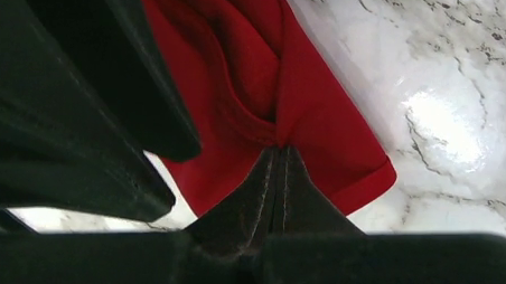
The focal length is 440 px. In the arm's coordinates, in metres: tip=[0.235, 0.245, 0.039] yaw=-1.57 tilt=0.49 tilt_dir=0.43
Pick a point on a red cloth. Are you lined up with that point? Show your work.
Red cloth: pixel (258, 86)
Going straight down, the gripper lands at: (298, 123)
Offset right in the image ≈ -0.010 m
Offset up in the image ≈ 0.022 m
Image right, in the arm's axes = (cos(yaw), sin(yaw)) = (cos(-1.57), sin(-1.57)) = (0.001, -1.000)
Image up, in the arm's axes = (-sin(yaw), cos(yaw)) = (1.000, 0.001)
Move = offset right × image right + offset up × image up = -0.010 × (0.001, -1.000) + 0.022 × (1.000, 0.001) = (0.022, 0.010) m
Goal = tip + move = (0.235, 0.245) + (0.022, 0.010) = (0.257, 0.255) m
Length of the move = √(0.022² + 0.010²) = 0.024 m
Lined up (within 0.02 m)? 0.024 ≥ 0.02, so no
